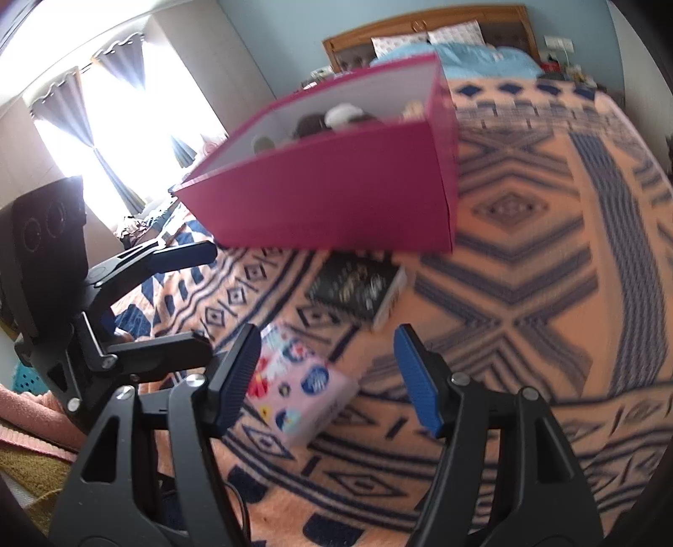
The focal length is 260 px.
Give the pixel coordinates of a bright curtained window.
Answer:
(105,126)

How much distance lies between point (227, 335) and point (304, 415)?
13.2cm

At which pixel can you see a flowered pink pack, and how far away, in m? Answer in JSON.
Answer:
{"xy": [303, 391], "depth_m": 0.130}

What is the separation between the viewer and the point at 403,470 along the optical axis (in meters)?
0.099

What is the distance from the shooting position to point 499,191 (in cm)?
18.6

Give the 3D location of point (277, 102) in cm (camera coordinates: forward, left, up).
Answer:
(36.8, 8.2, 27.1)

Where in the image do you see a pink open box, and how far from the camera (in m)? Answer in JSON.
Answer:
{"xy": [337, 189], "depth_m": 0.168}

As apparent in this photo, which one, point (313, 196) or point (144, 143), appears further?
point (144, 143)

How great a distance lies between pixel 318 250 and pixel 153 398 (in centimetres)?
19.5

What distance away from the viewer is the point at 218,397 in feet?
0.226

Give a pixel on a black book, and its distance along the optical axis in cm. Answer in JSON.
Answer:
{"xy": [357, 286], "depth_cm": 17.3}

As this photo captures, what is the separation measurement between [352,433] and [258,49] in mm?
3176

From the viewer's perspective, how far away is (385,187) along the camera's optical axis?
15.0 centimetres

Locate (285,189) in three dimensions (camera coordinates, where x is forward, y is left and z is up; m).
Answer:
(0.189, 0.031, 0.056)

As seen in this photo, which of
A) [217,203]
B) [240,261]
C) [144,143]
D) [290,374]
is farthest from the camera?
[144,143]

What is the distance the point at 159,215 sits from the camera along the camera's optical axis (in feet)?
6.067

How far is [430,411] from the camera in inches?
2.62

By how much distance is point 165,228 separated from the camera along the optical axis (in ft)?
1.790

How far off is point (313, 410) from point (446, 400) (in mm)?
79

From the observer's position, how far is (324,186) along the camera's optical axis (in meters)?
0.170

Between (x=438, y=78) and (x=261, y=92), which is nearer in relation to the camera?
(x=438, y=78)
